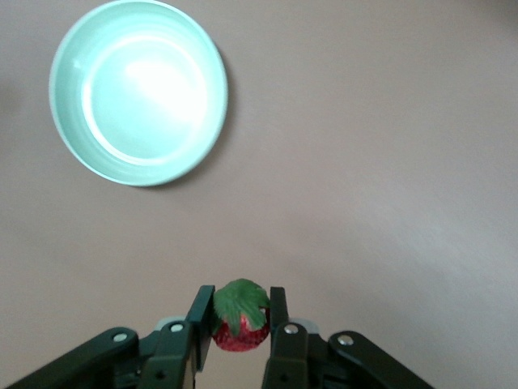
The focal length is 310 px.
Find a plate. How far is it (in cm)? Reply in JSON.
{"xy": [139, 92], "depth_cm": 36.0}
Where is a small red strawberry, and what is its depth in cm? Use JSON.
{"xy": [241, 303], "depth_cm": 13.5}
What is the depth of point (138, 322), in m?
0.392
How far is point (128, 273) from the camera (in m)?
0.387
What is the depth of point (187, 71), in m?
0.353
